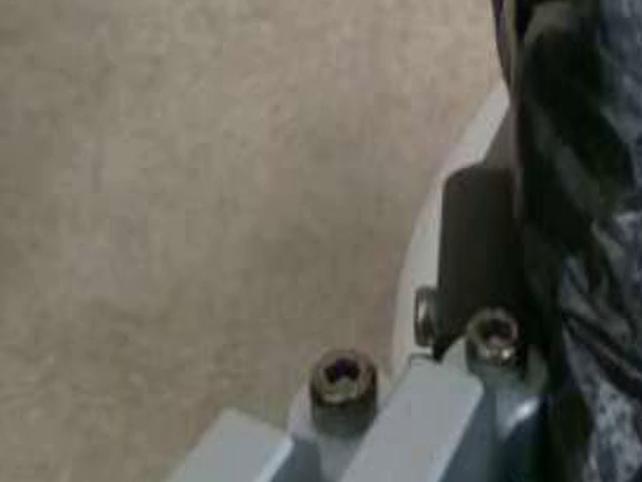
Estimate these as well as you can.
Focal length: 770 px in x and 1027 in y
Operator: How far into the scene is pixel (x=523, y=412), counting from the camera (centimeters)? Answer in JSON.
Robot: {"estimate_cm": 9.0}
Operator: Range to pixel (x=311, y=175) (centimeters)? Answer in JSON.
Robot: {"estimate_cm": 37.9}
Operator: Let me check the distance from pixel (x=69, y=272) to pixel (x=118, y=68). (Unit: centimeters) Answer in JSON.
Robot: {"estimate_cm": 7.1}
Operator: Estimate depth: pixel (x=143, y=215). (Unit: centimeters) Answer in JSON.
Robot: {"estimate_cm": 36.0}
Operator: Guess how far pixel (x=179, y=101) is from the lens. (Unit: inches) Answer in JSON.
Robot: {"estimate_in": 14.6}
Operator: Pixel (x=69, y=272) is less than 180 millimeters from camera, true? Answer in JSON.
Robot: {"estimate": false}
